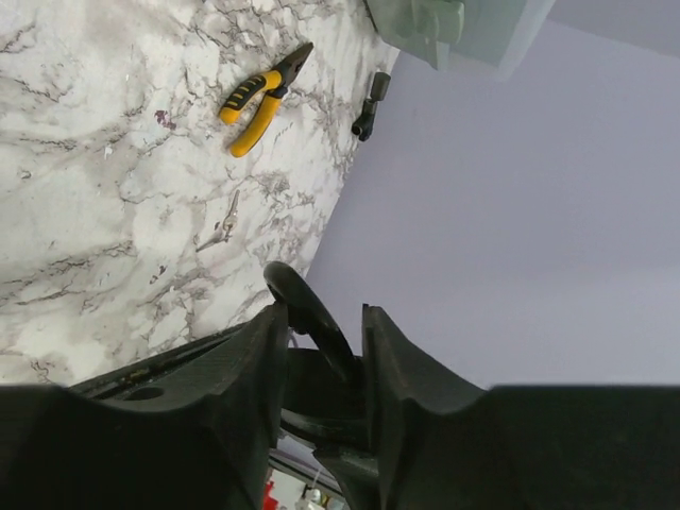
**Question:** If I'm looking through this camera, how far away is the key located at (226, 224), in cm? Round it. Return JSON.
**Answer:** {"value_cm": 44}

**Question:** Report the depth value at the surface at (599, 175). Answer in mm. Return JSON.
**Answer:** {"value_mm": 790}

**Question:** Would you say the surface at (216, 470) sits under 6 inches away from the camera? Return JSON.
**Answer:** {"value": true}

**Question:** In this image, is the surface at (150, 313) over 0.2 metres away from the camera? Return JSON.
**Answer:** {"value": true}

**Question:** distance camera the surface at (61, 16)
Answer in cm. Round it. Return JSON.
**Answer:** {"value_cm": 19}

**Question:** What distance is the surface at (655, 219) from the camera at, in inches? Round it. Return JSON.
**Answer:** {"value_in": 30}

